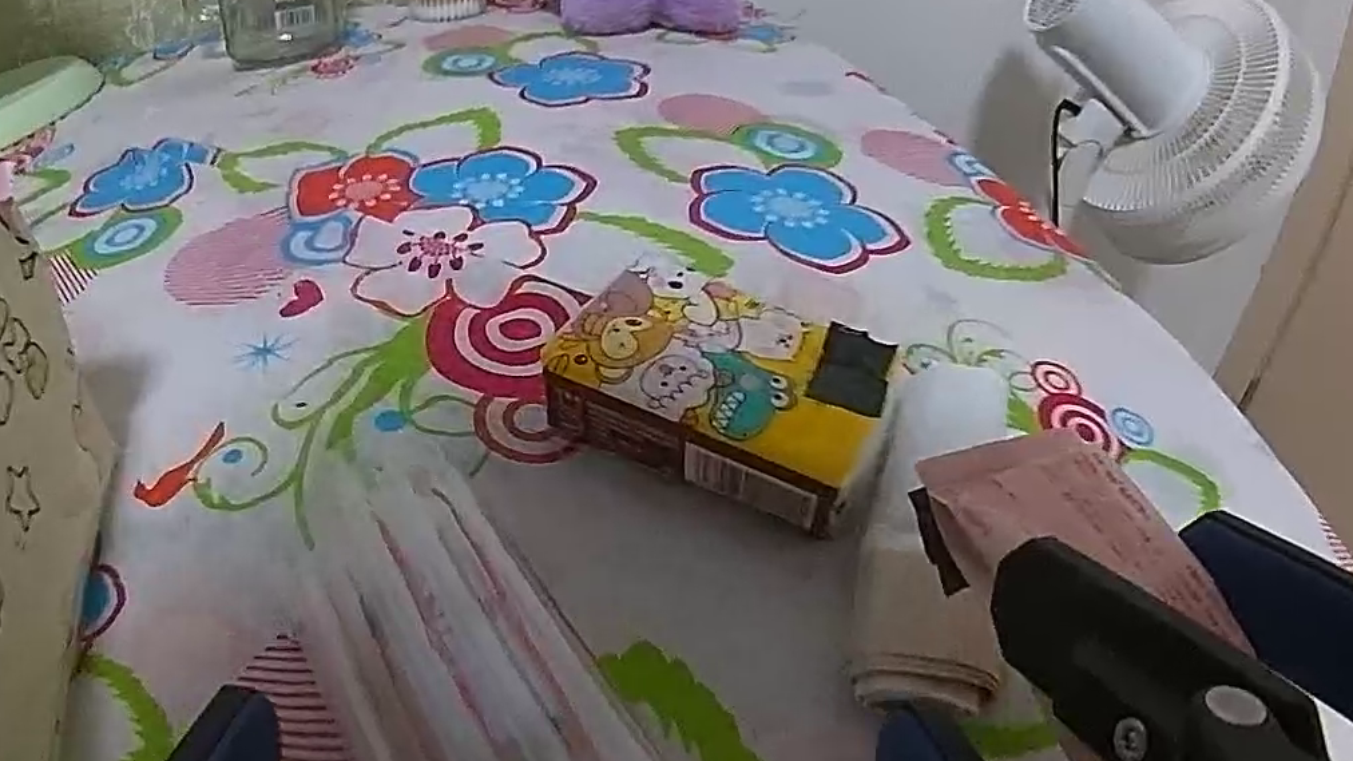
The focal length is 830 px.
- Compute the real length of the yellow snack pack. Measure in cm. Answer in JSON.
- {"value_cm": 7.7}
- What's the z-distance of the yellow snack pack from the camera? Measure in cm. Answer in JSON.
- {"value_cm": 17.8}
